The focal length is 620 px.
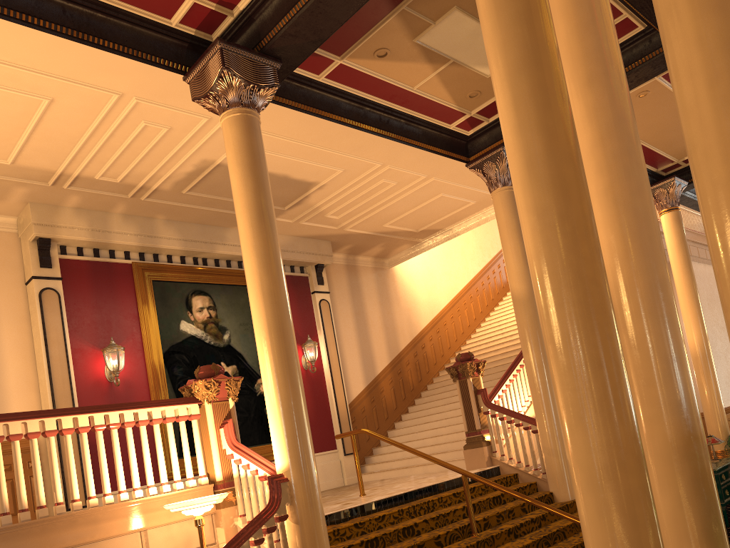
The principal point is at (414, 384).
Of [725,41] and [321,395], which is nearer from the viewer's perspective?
[725,41]

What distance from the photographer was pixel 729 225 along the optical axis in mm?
2378

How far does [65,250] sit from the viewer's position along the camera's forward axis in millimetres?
9064

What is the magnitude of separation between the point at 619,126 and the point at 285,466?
3614mm

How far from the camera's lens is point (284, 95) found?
259 inches

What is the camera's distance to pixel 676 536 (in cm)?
341

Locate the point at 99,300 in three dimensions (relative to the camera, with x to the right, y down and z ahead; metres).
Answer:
(-4.71, -1.25, 9.26)

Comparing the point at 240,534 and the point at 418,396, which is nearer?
the point at 240,534

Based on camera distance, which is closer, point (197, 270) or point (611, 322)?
point (611, 322)

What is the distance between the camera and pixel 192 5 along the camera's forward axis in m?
5.37

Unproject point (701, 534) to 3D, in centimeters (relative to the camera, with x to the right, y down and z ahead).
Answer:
(156, 81, 335)

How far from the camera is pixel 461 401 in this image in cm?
946

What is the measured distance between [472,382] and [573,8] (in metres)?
6.15

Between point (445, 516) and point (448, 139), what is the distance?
5.11m

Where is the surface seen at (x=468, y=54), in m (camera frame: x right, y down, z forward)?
(0.56, -3.64, 6.85)

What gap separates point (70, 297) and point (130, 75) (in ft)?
12.7

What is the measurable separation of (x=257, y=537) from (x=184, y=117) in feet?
16.6

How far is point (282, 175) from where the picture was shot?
29.9ft

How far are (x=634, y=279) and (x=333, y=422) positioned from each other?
903 cm

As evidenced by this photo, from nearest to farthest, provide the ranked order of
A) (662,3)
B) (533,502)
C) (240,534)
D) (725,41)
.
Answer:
1. (725,41)
2. (662,3)
3. (240,534)
4. (533,502)

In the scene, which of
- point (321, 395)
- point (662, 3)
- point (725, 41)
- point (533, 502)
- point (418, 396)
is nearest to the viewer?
point (725, 41)

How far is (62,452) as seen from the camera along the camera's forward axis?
8415 millimetres

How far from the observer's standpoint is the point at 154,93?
6658 mm
